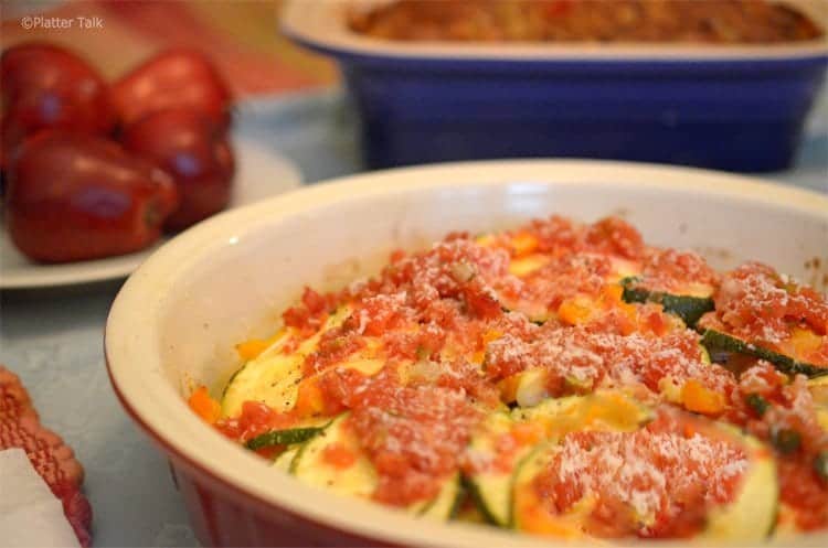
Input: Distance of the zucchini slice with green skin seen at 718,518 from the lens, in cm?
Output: 33.1 centimetres
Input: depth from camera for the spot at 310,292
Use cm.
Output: 43.0 centimetres
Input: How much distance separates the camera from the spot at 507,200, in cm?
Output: 46.1 centimetres
